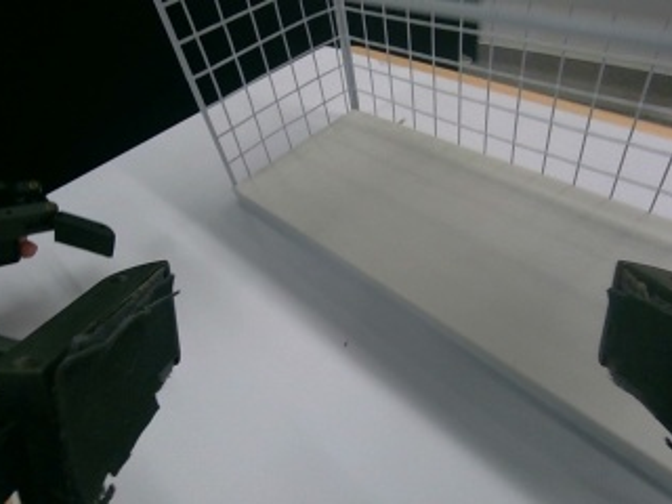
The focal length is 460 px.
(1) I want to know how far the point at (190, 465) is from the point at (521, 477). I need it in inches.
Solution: 6.9 inches
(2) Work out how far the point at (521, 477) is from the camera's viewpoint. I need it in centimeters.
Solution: 21.8 centimeters
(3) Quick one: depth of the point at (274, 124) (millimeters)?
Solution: 496 millimeters
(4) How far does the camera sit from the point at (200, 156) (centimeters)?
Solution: 48.0 centimeters
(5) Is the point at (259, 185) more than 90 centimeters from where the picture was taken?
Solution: Nope
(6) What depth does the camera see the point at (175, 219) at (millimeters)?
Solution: 414 millimeters
